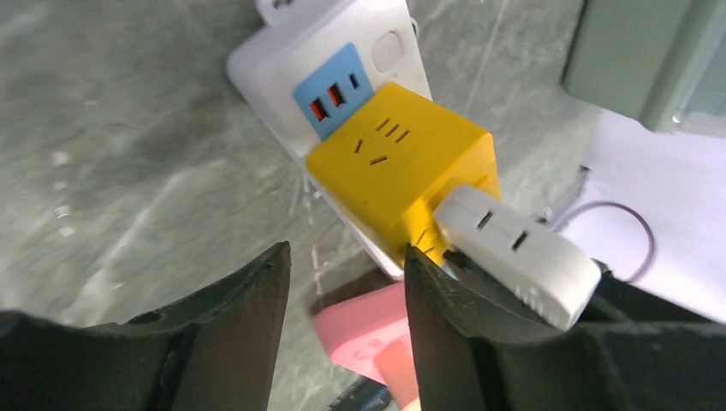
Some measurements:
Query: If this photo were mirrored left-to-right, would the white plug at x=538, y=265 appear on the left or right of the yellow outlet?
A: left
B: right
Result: A
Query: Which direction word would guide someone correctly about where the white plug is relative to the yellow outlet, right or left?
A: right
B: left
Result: A
